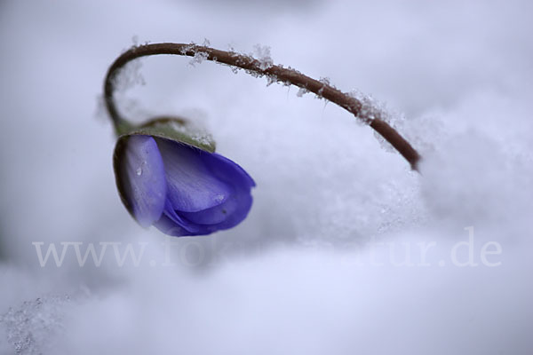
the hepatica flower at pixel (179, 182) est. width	1.0 centimetres
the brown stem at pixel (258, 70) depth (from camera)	7.2 centimetres
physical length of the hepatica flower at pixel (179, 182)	1.5 centimetres
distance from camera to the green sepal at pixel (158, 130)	7.8 centimetres
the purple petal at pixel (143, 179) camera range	7.8 centimetres
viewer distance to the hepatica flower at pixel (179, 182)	7.9 centimetres
